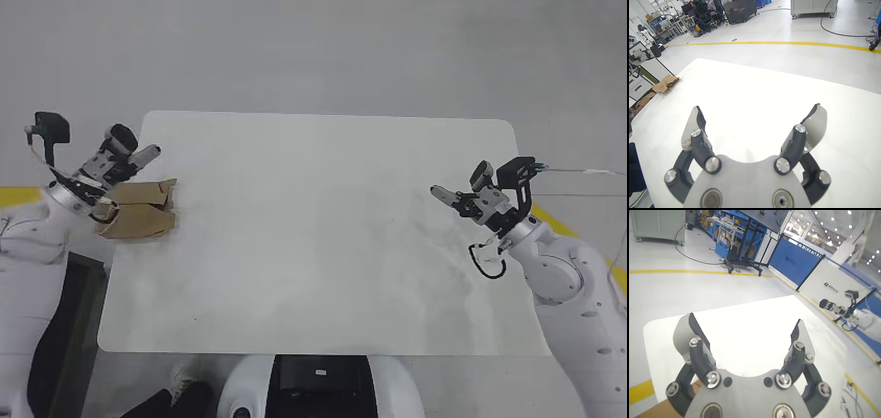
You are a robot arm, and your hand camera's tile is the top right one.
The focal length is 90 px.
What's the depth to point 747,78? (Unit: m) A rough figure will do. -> roughly 0.41 meters
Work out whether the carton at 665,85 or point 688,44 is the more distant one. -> point 688,44
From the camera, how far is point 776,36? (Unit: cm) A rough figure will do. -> roughly 193 centimeters
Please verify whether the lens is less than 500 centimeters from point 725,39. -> yes
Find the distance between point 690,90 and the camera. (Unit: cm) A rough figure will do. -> roughly 49 centimeters
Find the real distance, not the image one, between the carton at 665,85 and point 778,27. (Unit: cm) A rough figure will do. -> roughly 263 centimeters
